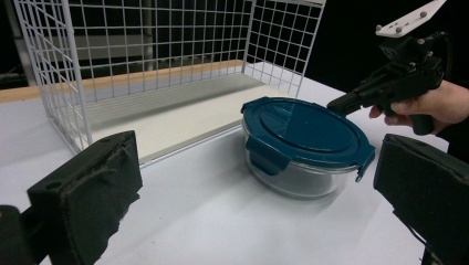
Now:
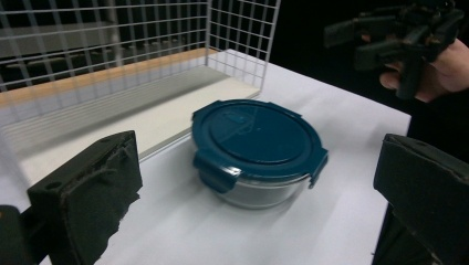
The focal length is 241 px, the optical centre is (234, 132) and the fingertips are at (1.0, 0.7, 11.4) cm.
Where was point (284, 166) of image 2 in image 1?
[334, 155]
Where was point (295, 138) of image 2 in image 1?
[342, 133]
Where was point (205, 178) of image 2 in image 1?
[256, 160]
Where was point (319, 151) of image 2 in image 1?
[366, 147]
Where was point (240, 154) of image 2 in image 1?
[291, 140]
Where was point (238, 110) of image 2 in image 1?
[285, 106]
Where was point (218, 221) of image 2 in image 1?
[263, 205]
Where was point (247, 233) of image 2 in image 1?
[290, 219]
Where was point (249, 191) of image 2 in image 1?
[299, 175]
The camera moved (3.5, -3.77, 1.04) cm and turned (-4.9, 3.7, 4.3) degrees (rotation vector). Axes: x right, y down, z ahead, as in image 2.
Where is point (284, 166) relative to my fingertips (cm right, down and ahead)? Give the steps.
Same point in image 1: (334, 155)
Lens distortion: small
Corrected for the turn = (334, 155) rotated by (4.9, -3.7, -4.3) degrees = (317, 127)
Disparity in y = 127 − 166 = -39 px
Pixels from centre = 127 − 132 = -5 px
Depth = (focal length × move down − pixels from centre × move ahead) / disparity = (241 × (-3.77) − (-5) × 1.04) / (-39) = (-908.57 − (-5.2)) / (-39) = -903.37 / (-39) = 23.2 cm
Right of the camera = (x − centre x) × depth / focal length = (284 − 234) × 23.2 / 241 = 4.8 cm
Down from the camera = (y − centre y) × depth / focal length = (166 − 132) × 23.2 / 241 = 3.3 cm
Offset = (right, down, depth) − fingertips = (4.8, 3.3, 23.2) − (1.0, 0.7, 11.4) = (3.8, 2.6, 11.8) cm
Would the fingertips close on that exact spot? no
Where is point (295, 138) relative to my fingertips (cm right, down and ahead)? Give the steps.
Same point in image 1: (342, 133)
Lens distortion: small
Corrected for the turn = (342, 133) rotated by (4.9, -3.7, -4.3) degrees = (323, 105)
Disparity in y = 105 − 138 = -33 px
Pixels from centre = 105 − 132 = -27 px
Depth = (focal length × move down − pixels from centre × move ahead) / disparity = (241 × (-3.77) − (-27) × 1.04) / (-33) = (-908.57 − (-28.08)) / (-33) = -880.49 / (-33) = 26.7 cm
Right of the camera = (x − centre x) × depth / focal length = (295 − 234) × 26.7 / 241 = 6.8 cm
Down from the camera = (y − centre y) × depth / focal length = (138 − 132) × 26.7 / 241 = 0.7 cm
Offset = (right, down, depth) − fingertips = (6.8, 0.7, 26.7) − (1.0, 0.7, 11.4) = (5.8, 0.0, 15.3) cm
Would the fingertips close on that exact spot? no
